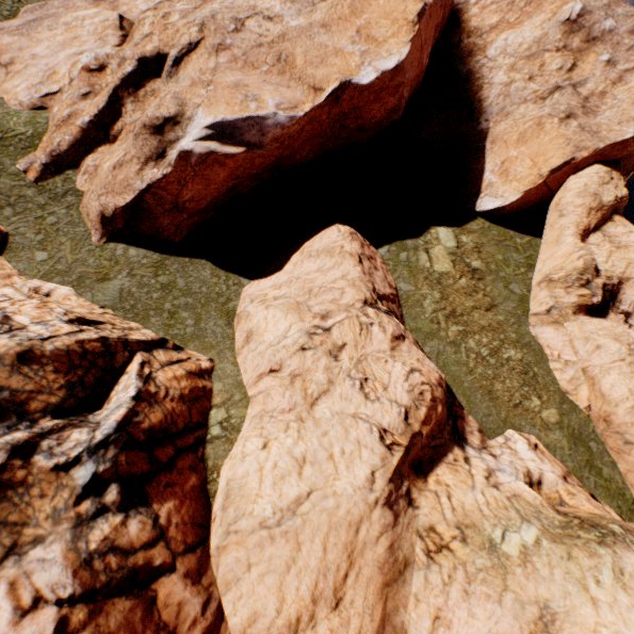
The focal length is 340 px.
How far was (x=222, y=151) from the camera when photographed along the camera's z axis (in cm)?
1902

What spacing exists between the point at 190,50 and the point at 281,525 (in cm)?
3043

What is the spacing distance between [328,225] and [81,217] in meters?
15.7

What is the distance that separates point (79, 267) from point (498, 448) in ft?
80.6

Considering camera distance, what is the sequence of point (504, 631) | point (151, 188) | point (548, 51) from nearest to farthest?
point (504, 631) → point (151, 188) → point (548, 51)

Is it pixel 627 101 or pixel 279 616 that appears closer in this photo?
pixel 279 616

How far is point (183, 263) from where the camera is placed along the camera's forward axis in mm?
21017

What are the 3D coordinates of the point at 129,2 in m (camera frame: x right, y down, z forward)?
(-18.93, -31.78, 33.91)

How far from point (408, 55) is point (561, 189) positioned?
14.4 metres

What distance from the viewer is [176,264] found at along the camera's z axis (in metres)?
20.9

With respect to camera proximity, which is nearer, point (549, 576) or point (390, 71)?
point (549, 576)

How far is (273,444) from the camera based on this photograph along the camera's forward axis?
14.3 m

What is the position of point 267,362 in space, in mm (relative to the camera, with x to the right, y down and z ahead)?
(-2294, 2134, 16124)

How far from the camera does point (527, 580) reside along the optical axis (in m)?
11.5

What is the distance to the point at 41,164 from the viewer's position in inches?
887

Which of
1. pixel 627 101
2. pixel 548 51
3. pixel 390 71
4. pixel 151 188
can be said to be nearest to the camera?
pixel 151 188

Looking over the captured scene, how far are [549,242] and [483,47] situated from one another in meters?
24.7

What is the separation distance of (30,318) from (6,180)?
14850mm

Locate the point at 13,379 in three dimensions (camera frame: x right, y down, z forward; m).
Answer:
(-10.07, 2.07, 11.55)

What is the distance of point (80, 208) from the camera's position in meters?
22.0

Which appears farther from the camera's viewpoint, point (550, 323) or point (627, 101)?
point (627, 101)

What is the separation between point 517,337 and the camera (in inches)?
830

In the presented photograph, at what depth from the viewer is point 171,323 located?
1904cm
